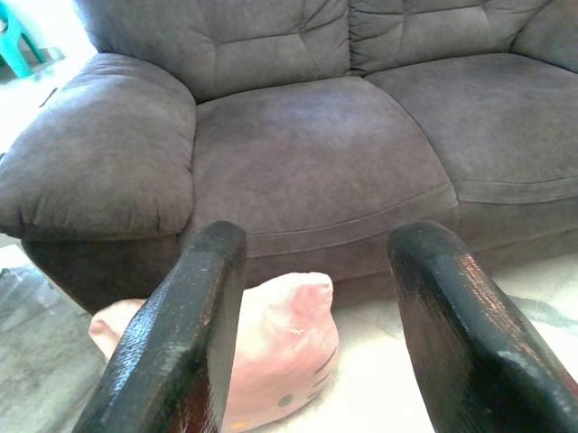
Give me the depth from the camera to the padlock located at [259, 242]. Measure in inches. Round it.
Not in this picture.

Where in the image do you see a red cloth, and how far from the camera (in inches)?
Can't see any red cloth.

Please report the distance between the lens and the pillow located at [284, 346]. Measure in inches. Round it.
23 inches.

